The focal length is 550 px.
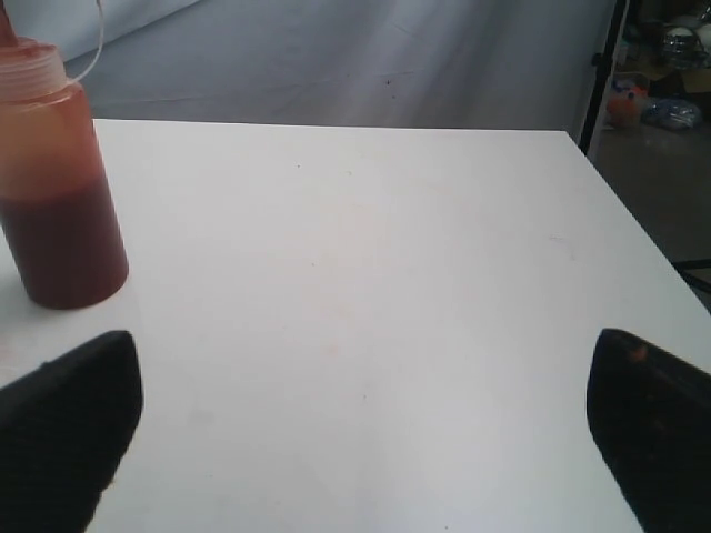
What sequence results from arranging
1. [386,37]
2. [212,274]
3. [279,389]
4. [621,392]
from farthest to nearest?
[386,37], [212,274], [279,389], [621,392]

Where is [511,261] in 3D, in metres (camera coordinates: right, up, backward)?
(0.131, -0.015, -0.457)

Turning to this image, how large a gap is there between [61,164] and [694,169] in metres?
2.493

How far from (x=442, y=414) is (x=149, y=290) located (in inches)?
9.16

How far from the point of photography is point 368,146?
0.642m

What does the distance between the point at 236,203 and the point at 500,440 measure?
0.323m

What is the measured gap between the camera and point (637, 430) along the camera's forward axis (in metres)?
0.102

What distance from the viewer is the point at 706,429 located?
84 mm

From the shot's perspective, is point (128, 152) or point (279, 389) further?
point (128, 152)

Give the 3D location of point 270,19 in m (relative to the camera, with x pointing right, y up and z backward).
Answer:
(-0.167, 0.445, -1.092)

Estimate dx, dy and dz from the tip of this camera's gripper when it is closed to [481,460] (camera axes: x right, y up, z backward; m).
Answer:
(0.068, -0.085, -0.181)

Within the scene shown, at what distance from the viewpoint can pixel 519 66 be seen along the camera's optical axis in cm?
113.9

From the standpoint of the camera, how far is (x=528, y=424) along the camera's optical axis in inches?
12.68

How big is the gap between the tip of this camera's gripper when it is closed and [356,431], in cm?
20.7

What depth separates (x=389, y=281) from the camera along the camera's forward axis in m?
0.429

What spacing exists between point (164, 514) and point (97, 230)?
0.647 ft

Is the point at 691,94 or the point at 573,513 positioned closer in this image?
the point at 573,513

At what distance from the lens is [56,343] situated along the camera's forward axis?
0.363 meters

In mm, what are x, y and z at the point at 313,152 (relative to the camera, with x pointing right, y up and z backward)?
(-46, 104, -623)

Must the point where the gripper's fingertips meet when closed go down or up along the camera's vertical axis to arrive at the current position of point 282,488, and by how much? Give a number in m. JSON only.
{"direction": "down", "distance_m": 0.092}

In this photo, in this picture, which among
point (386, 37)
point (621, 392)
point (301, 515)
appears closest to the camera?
point (621, 392)

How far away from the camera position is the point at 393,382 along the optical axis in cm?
34.4

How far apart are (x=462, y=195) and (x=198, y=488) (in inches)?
14.51

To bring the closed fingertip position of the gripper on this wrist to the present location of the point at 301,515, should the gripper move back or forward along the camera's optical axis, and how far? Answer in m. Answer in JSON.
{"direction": "forward", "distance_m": 0.152}

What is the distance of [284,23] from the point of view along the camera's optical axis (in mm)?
1092

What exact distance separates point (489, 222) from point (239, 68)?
819 millimetres

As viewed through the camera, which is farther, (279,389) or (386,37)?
(386,37)
